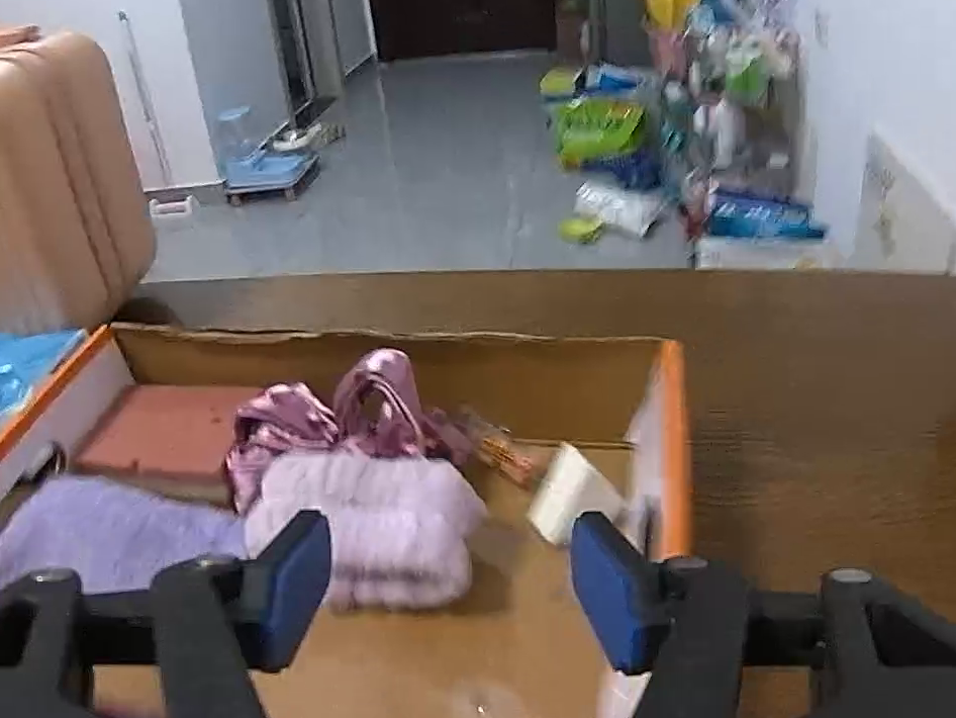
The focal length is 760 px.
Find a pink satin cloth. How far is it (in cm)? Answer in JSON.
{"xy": [369, 462], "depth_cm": 32.7}
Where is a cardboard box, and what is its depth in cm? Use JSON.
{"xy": [514, 658], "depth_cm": 28.3}
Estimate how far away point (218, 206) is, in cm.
276.3
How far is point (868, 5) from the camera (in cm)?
113.8
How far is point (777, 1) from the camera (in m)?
1.74
